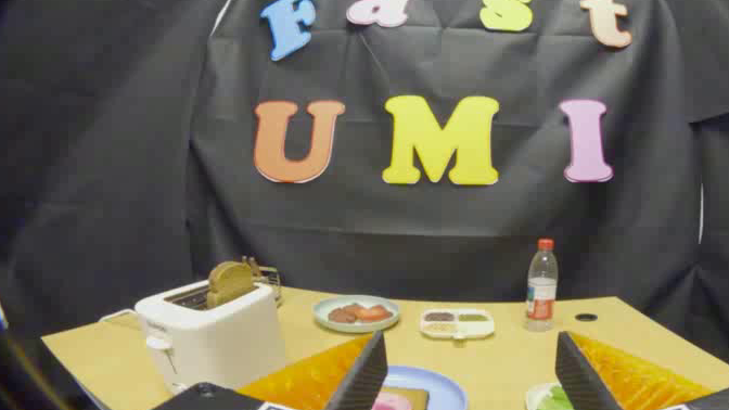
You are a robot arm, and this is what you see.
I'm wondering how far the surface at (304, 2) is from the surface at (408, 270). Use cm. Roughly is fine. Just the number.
121
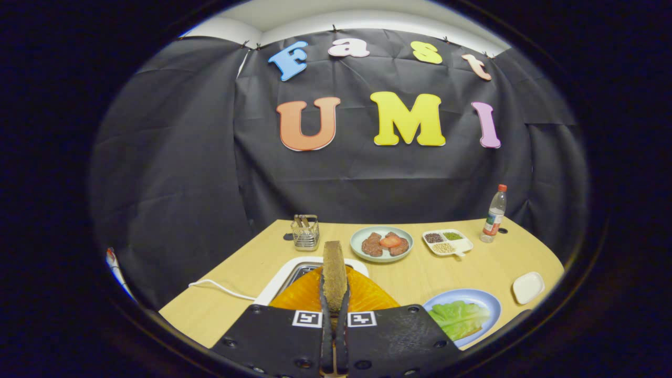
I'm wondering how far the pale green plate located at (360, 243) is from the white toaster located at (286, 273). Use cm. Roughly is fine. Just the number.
38
